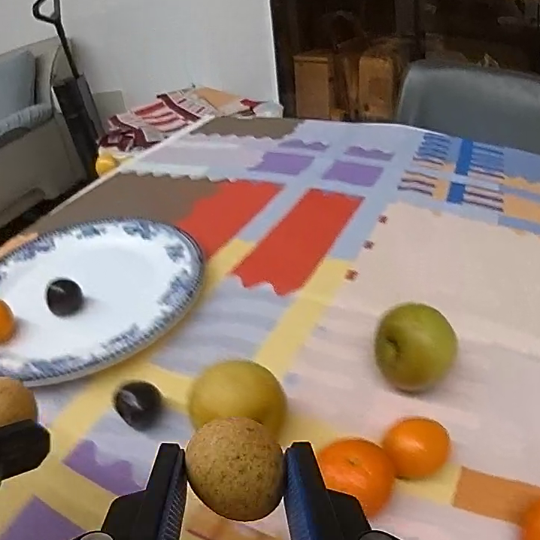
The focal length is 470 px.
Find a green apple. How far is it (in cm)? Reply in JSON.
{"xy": [413, 341], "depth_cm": 23.4}
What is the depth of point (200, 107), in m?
1.507
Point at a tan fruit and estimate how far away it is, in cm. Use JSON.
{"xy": [233, 457], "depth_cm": 11.0}
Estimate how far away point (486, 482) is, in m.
0.206
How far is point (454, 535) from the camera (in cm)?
18.8
